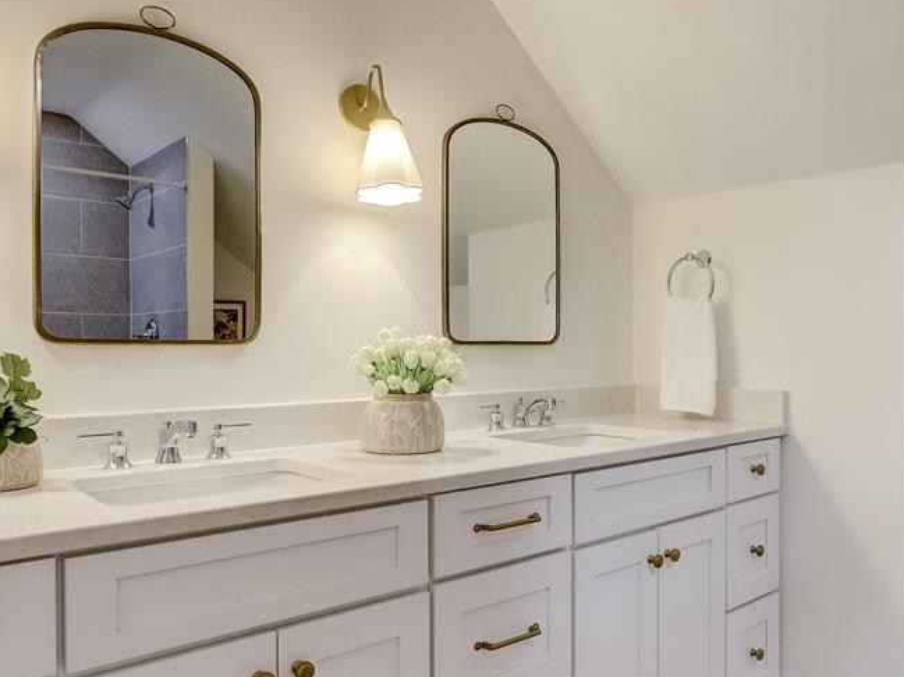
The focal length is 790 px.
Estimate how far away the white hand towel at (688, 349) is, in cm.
252.5
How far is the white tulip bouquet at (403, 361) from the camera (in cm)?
191.4
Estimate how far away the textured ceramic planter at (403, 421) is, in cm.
186.7
